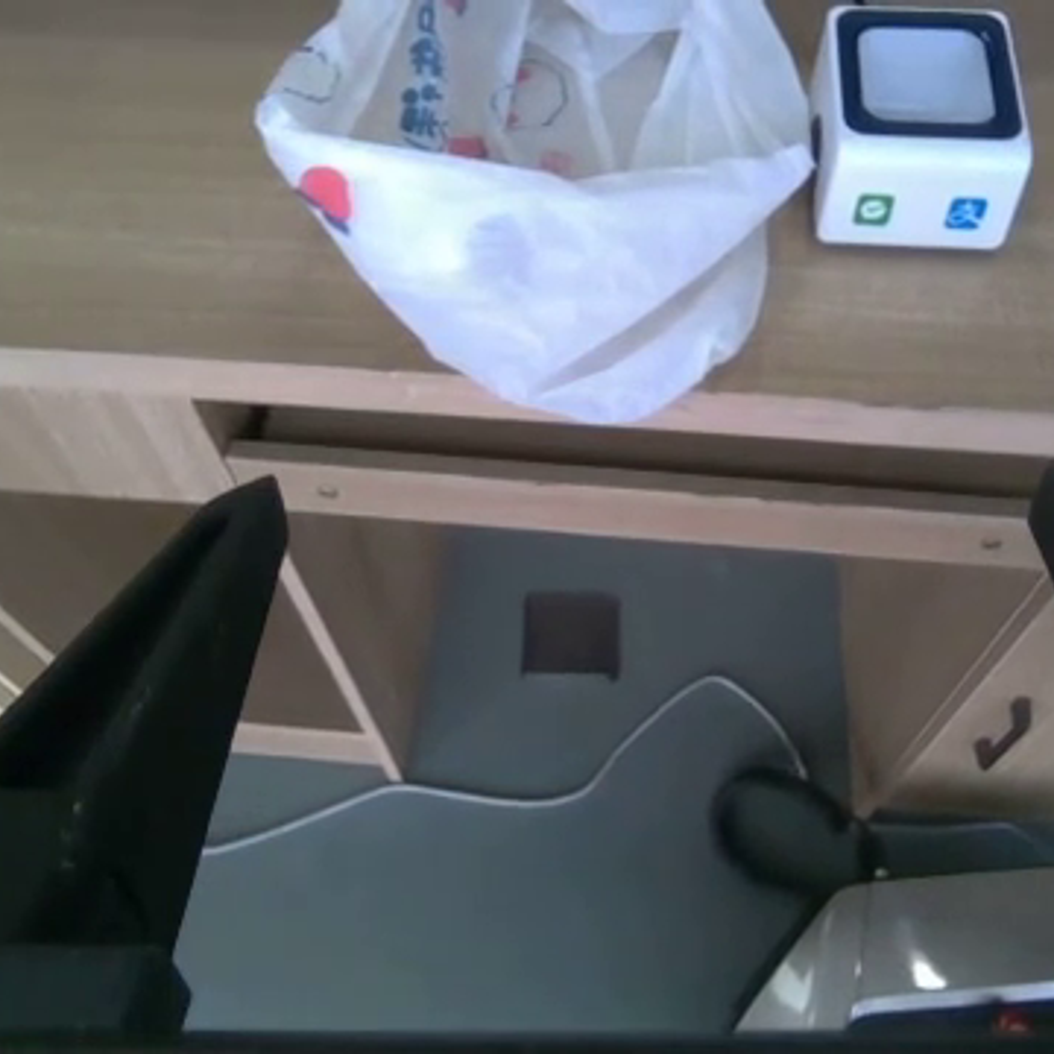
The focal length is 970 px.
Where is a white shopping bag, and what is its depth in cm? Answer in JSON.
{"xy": [510, 221], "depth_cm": 39.5}
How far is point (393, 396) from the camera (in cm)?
47.4
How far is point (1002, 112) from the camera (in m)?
0.47
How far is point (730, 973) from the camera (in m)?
0.98
